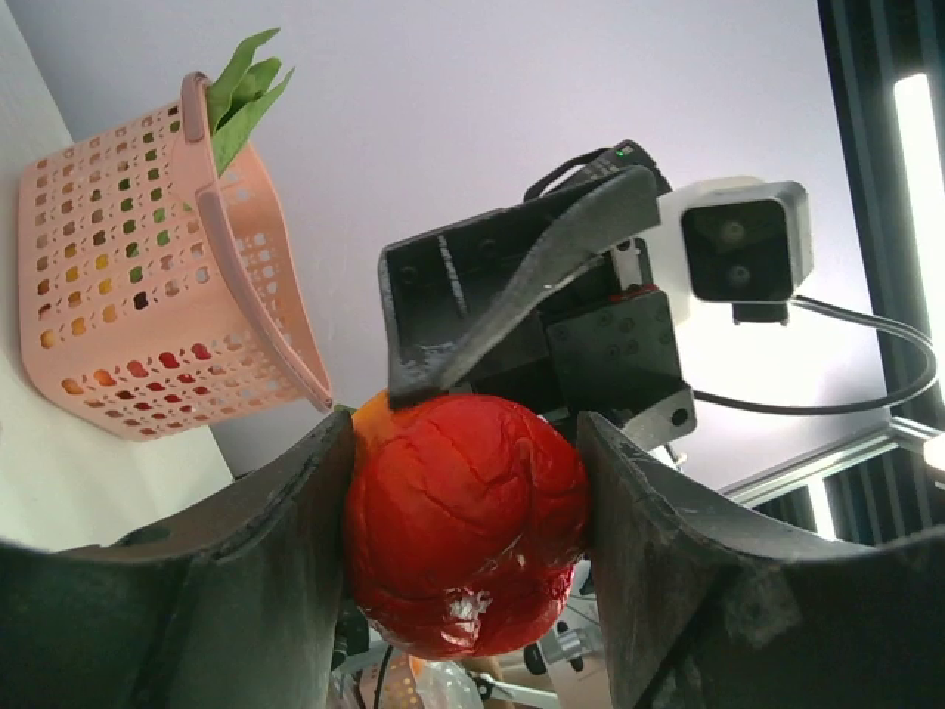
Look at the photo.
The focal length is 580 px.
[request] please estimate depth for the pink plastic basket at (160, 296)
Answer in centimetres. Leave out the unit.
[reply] 38.8
